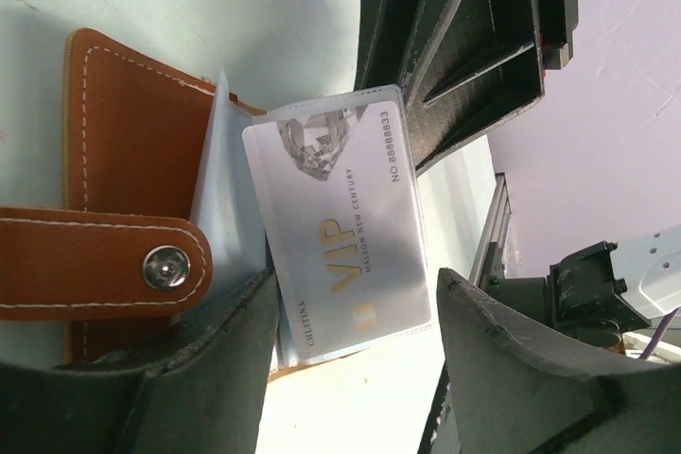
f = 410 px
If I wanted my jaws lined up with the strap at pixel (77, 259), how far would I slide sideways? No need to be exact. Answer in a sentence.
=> That's 55 mm to the left.
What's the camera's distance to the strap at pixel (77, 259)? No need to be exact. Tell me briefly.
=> Roughly 80 mm from the viewpoint.
